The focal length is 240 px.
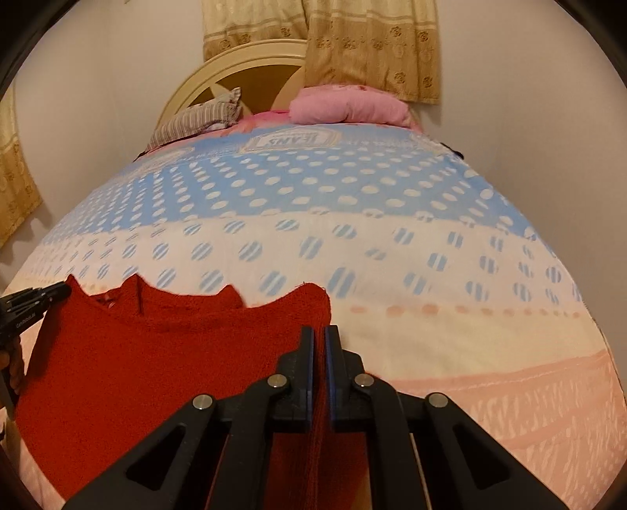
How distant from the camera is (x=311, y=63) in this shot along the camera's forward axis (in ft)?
3.344

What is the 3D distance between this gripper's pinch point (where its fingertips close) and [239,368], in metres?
0.076

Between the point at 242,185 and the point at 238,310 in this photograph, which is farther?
the point at 242,185

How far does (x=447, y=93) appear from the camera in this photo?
3.507ft

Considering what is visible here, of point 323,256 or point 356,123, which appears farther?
point 356,123

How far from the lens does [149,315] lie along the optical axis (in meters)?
0.212

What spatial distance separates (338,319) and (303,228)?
133 millimetres

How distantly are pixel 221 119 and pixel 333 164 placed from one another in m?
1.054

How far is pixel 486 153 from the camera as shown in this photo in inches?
50.29

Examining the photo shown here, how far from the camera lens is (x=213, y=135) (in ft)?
3.095

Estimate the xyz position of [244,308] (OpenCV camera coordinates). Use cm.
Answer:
(-6.6, 3.5, 21.6)

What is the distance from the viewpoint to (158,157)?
865 mm

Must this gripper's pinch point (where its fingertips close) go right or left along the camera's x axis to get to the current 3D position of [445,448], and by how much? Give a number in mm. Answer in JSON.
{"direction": "right", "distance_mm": 33}

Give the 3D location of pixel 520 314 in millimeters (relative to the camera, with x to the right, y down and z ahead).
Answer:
(215, 45, 181)

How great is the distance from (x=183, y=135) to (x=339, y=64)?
1004 millimetres

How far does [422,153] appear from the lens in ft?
1.818

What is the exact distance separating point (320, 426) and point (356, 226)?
0.237 metres

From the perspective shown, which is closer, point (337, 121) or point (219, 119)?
point (337, 121)

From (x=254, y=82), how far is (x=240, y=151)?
97.8 cm

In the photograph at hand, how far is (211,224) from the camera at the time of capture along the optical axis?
32.1 centimetres

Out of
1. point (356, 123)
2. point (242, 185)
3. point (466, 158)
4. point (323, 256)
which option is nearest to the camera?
point (323, 256)

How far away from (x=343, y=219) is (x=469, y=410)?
0.256 m

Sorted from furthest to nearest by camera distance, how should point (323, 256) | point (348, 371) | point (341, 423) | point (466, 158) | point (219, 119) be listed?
point (466, 158), point (219, 119), point (323, 256), point (348, 371), point (341, 423)

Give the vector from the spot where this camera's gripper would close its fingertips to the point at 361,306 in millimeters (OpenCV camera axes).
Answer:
(39, -5, 78)

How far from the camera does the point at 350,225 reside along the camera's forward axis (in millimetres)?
294

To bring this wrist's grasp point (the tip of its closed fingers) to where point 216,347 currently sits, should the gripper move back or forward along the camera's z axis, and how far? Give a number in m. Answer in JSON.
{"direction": "forward", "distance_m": 0.052}

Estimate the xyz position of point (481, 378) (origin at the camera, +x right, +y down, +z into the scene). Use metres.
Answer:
(0.130, 0.084, 0.142)
